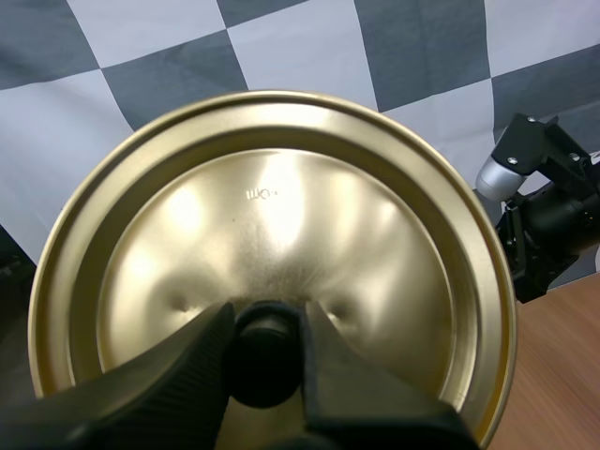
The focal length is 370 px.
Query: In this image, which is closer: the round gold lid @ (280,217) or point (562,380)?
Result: It looks like the round gold lid @ (280,217) is nearer.
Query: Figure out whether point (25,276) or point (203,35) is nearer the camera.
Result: Point (203,35) is the nearer one.
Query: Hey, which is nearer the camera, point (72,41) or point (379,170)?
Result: That would be point (379,170).
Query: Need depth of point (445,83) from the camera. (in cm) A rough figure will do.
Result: It's about 49cm away.
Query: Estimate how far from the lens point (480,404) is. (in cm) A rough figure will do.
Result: About 14cm from the camera.
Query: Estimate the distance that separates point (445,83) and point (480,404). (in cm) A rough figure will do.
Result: Close to 45cm.
